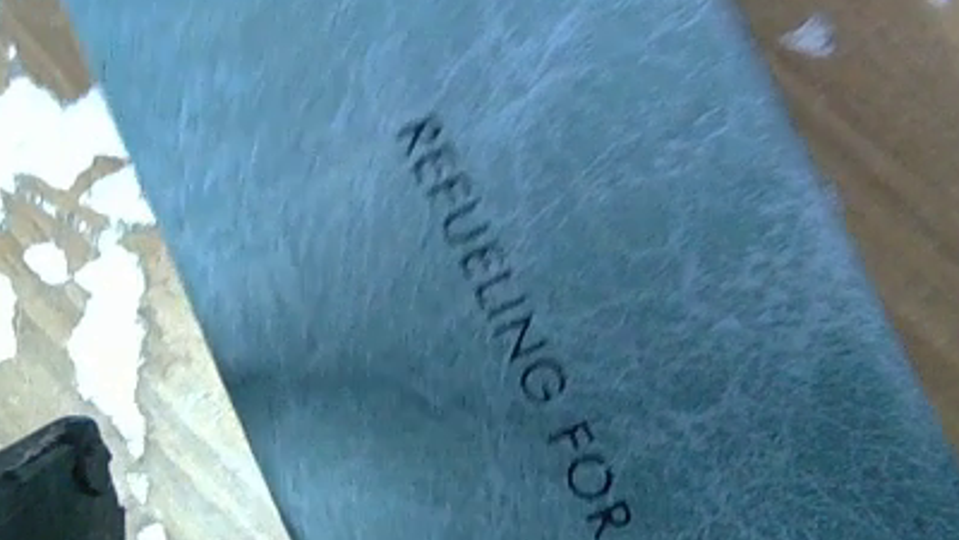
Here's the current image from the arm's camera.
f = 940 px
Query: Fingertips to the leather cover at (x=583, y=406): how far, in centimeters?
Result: The leather cover at (x=583, y=406) is 0.9 centimeters away.
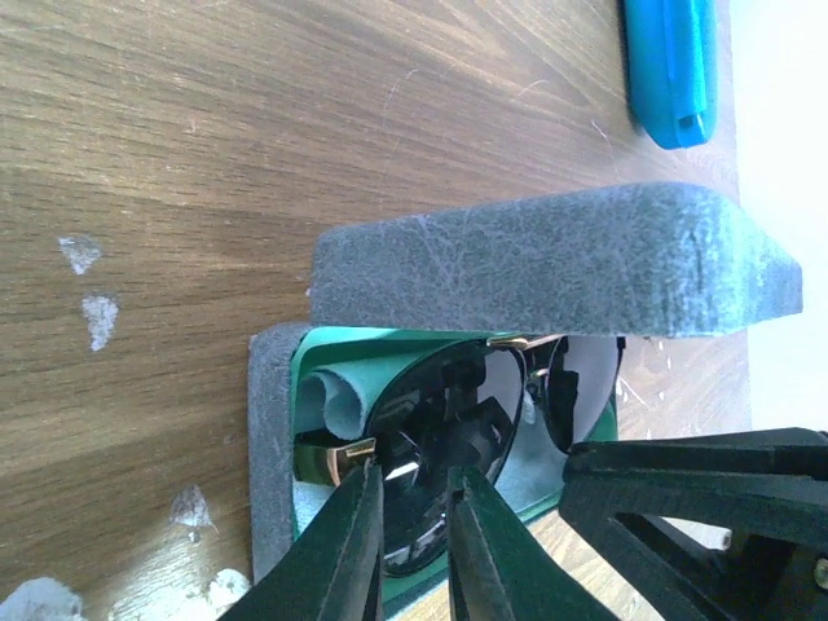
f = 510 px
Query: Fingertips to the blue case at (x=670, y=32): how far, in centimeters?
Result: The blue case at (x=670, y=32) is 28.3 centimeters away.
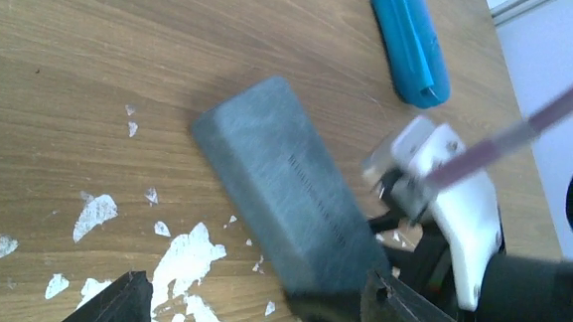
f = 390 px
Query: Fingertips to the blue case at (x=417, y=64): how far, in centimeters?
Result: The blue case at (x=417, y=64) is 35.6 centimeters away.
